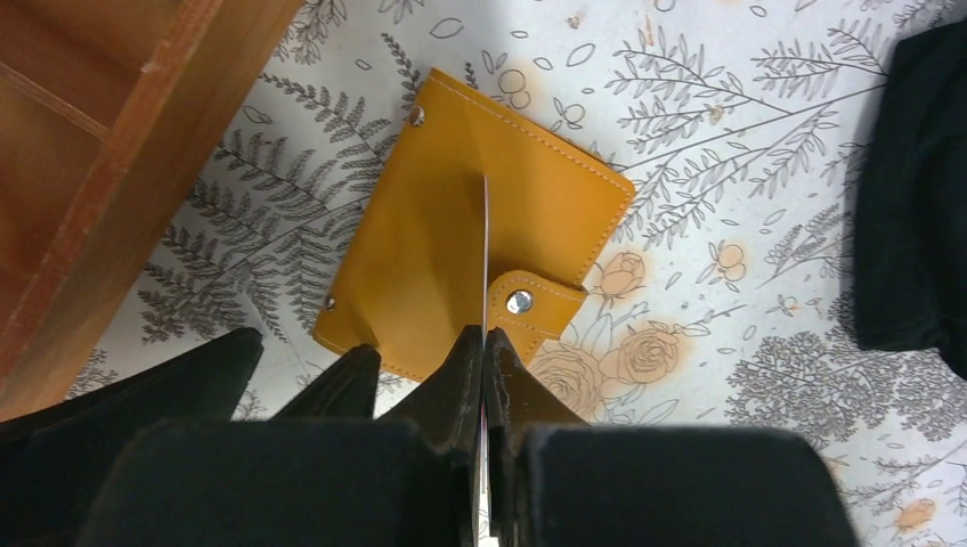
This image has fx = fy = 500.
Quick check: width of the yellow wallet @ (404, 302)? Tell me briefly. The width of the yellow wallet @ (404, 302) is 8.2 cm.
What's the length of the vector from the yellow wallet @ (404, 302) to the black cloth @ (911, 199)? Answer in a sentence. The actual distance between the yellow wallet @ (404, 302) and the black cloth @ (911, 199) is close to 19.0 cm.
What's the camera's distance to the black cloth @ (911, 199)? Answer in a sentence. From the lens, the black cloth @ (911, 199) is about 18.0 cm away.
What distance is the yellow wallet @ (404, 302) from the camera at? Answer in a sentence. The camera is separated from the yellow wallet @ (404, 302) by 17.5 cm.
